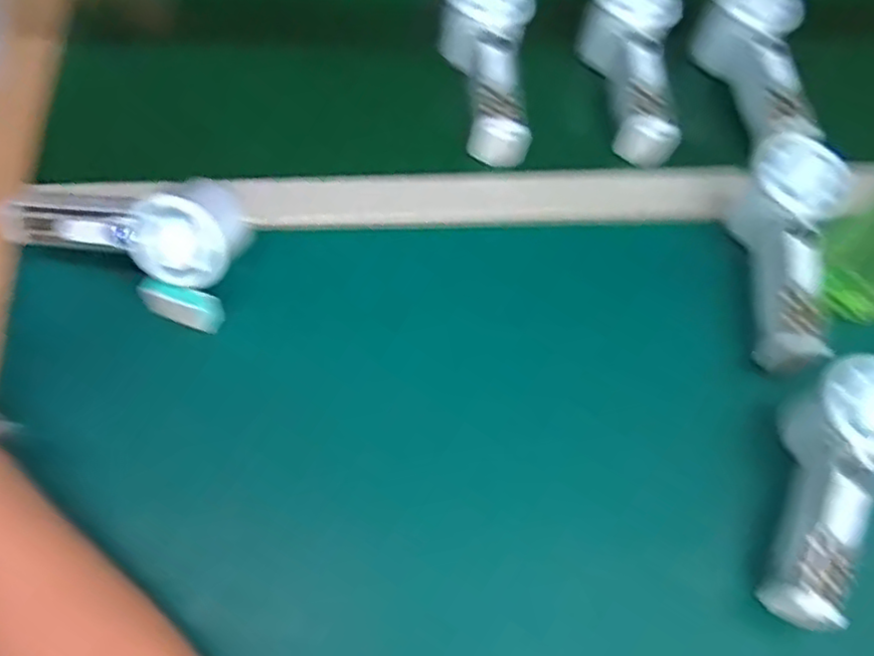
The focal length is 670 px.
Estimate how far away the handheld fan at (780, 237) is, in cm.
46.1
